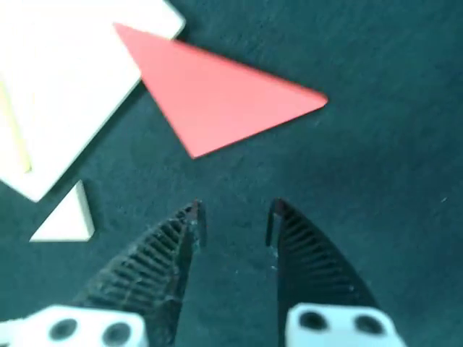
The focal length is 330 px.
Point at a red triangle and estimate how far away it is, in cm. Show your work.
Position in the image: (218, 101)
Edge pixels: (188, 153), (223, 57)
Size in the image = √((223 − 188)² + (153 − 57)²) = 102 px
Real size ≈ 5.0 cm
Distance from the camera = focal length × real size / size in the image = 330 × 5.0 / 102 = 16.2 cm
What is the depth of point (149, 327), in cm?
7.8
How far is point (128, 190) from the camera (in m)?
0.179
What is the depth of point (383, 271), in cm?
20.2
